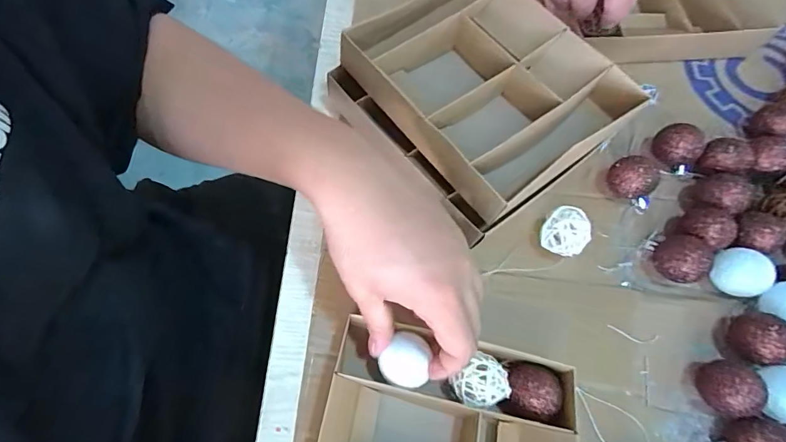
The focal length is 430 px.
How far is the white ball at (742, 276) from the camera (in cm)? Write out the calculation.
Endpoints: (708, 272), (776, 272)
Actual span ≈ 5.5 cm
Span in pixels = 776 − 708 = 68 px
Depth = focal length × actual span ÷ span in pixels = 430 × 5.5 ÷ 68 = 34.8 cm
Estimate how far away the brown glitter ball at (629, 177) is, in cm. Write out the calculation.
Endpoints: (604, 177), (661, 177)
Actual span ≈ 5.0 cm
Span in pixels = 661 − 604 = 57 px
Depth = focal length × actual span ÷ span in pixels = 430 × 5.0 ÷ 57 = 37.7 cm
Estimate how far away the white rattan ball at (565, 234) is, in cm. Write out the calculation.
Endpoints: (539, 232), (592, 231)
Actual span ≈ 4.4 cm
Span in pixels = √((592 − 539)² + (232 − 231)²) = 53 px
Depth = focal length × actual span ÷ span in pixels = 430 × 4.4 ÷ 53 = 35.7 cm
